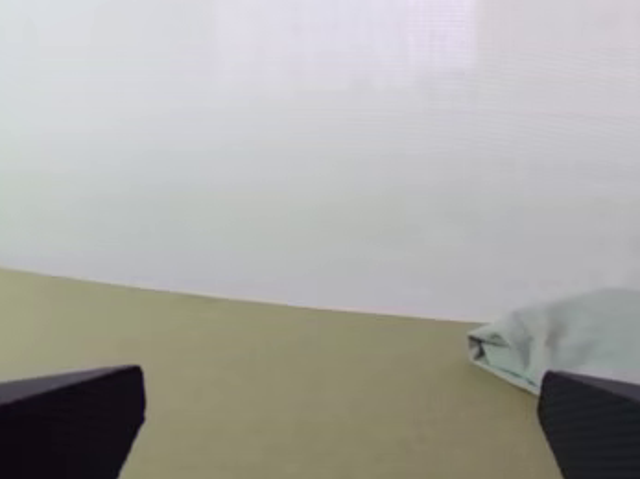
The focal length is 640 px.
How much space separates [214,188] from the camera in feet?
2.110

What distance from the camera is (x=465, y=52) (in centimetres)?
53.9

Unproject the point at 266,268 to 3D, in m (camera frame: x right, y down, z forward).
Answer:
(-0.054, 0.029, 0.640)

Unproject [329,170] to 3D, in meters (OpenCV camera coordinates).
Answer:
(0.009, -0.066, 0.601)

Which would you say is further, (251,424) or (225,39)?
(225,39)

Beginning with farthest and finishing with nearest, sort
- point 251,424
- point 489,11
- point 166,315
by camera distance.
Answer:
point 166,315, point 489,11, point 251,424

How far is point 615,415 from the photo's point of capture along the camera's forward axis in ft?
0.257

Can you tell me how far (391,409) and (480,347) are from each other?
0.326 feet

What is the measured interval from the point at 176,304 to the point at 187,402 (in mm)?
212

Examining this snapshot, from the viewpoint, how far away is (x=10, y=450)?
6.8 cm

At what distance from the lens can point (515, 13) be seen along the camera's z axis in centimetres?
51.9

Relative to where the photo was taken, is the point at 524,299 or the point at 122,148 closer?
the point at 524,299

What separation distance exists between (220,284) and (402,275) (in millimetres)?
195

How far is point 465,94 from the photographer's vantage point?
1.795ft

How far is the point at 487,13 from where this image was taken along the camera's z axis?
52.6 centimetres

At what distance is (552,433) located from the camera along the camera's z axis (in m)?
0.100

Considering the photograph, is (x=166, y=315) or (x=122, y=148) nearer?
(x=166, y=315)

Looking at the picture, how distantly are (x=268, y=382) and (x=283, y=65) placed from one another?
0.305 metres

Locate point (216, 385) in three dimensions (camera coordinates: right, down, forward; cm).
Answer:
(-7.6, 10.7, 45.1)

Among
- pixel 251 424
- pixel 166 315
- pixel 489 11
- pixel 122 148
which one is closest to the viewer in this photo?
pixel 251 424

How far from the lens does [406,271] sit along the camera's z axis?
1.949ft

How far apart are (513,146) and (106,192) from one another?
0.440 m

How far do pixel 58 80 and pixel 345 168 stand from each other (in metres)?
0.364
